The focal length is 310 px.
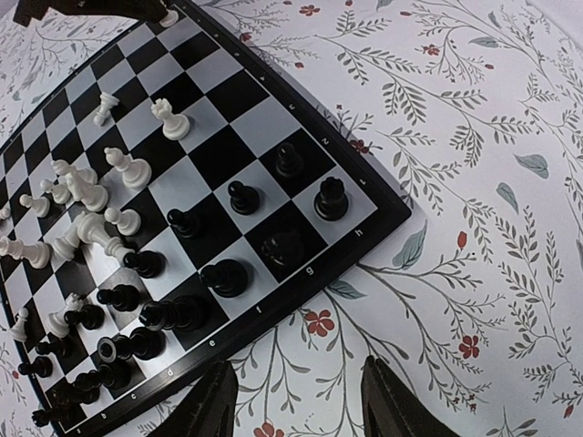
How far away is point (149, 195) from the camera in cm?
17.3

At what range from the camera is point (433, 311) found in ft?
0.513

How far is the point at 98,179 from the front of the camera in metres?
0.181

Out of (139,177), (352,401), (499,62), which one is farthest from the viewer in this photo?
(499,62)

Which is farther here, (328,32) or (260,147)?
(328,32)

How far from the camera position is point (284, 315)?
0.149m

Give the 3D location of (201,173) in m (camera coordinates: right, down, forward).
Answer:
(-0.053, -0.025, 0.173)

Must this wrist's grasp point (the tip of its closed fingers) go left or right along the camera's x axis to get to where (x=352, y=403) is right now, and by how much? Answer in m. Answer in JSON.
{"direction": "right", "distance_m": 0.031}

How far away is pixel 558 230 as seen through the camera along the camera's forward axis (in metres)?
0.158

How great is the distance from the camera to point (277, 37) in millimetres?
219

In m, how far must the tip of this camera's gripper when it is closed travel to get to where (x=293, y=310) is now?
0.056

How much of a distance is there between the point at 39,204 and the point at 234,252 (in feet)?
0.513

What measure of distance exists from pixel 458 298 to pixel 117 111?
0.259 m

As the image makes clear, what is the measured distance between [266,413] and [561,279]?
205 millimetres

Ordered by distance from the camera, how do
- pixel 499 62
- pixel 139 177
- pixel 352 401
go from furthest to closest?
pixel 499 62, pixel 139 177, pixel 352 401

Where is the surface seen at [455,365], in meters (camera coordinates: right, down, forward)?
(0.093, 0.085, 0.146)

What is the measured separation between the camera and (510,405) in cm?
13.4

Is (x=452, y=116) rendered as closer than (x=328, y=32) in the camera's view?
Yes

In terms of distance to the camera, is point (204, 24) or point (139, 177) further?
point (204, 24)

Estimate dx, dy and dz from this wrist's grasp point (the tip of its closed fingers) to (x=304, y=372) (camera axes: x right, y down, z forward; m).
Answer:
(0.005, 0.033, 0.061)

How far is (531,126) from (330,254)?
0.185 metres

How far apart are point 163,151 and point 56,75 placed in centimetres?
22.1

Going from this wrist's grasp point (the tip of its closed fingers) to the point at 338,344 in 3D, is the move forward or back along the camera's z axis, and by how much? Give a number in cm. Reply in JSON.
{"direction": "forward", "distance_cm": 6.4}

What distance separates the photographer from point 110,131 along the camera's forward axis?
0.626 ft

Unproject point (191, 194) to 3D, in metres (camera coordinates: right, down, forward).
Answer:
(-0.058, -0.012, 0.170)

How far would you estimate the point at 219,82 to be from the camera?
0.191 m

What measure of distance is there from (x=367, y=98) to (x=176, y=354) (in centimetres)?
19.6
